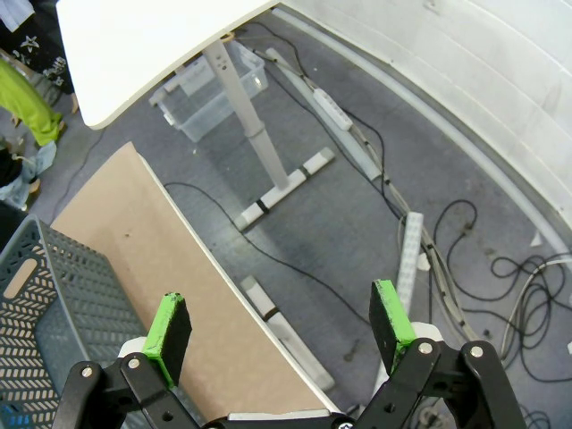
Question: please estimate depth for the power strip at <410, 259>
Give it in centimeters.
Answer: about 113.7 cm

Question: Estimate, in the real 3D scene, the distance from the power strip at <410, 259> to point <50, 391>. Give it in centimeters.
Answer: about 113.8 cm

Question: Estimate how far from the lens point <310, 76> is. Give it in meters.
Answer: about 1.541 m

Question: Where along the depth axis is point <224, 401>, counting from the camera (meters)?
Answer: about 0.300 m

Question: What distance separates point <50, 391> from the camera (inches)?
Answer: about 13.0 in

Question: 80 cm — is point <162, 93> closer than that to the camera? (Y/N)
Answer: N

